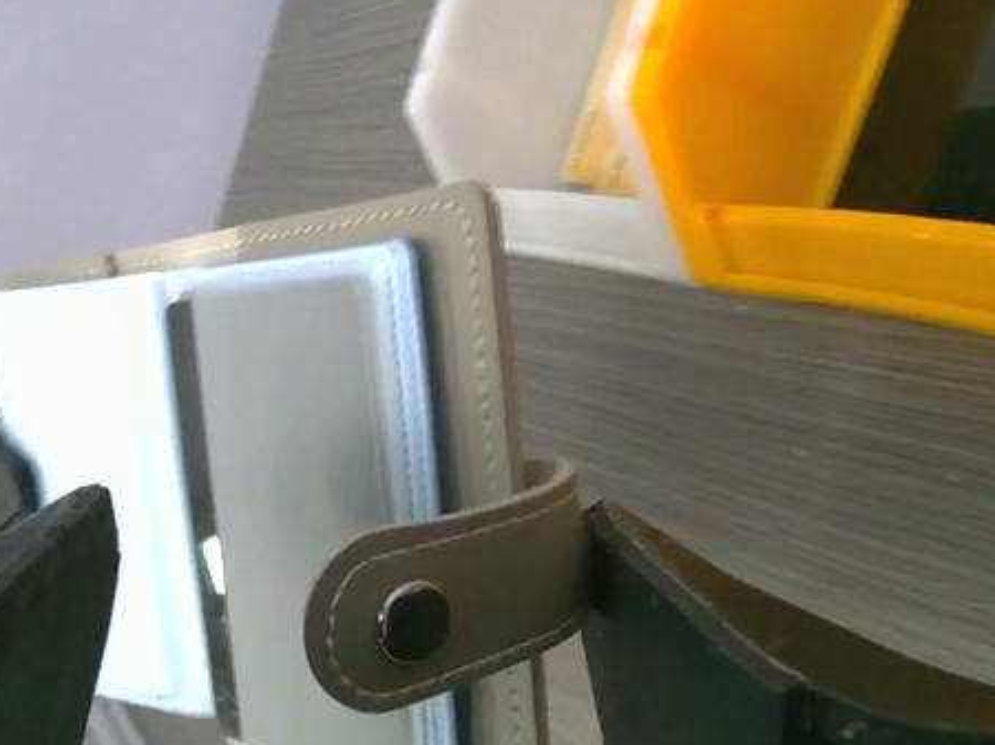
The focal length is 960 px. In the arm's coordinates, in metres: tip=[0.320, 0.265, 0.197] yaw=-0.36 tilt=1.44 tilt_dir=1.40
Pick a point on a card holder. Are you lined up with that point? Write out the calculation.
Card holder: at (491, 560)
Spot straight below the gripper: (347, 511)
Gap right in the image ≈ 0.033 m
Gap up in the image ≈ -0.016 m
Image right, in the arm's axes = (cos(yaw), sin(yaw)) = (cos(-0.36), sin(-0.36)) = (0.936, -0.352)
Image up, in the arm's axes = (-sin(yaw), cos(yaw)) = (0.352, 0.936)
Move = gap right × image right + gap up × image up = 0.033 × (0.936, -0.352) + (-0.016) × (0.352, 0.936) = (0.025, -0.027) m
New position = tip + move = (0.320, 0.265) + (0.025, -0.027) = (0.345, 0.238) m
Distance to move = √(0.025² + (-0.027)²) = 0.037 m
Lined up (within 0.02 m)? 0.037 ≥ 0.02, so no
